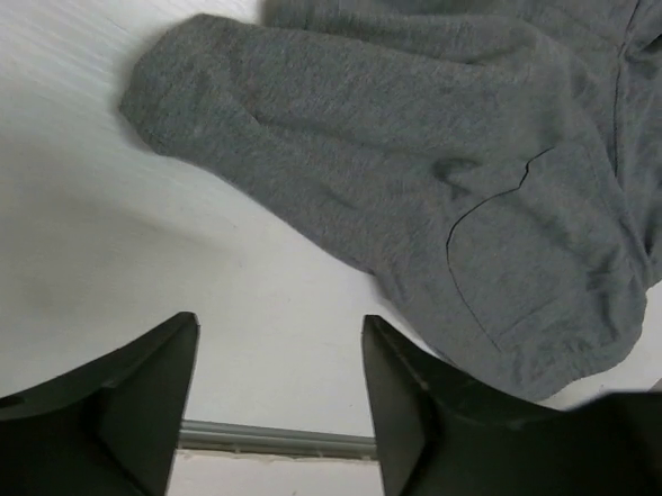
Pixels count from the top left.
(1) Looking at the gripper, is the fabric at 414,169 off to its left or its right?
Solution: right
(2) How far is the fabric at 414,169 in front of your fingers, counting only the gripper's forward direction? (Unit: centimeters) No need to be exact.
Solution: 15
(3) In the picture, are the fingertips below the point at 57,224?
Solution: yes
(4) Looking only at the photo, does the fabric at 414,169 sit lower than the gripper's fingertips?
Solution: no
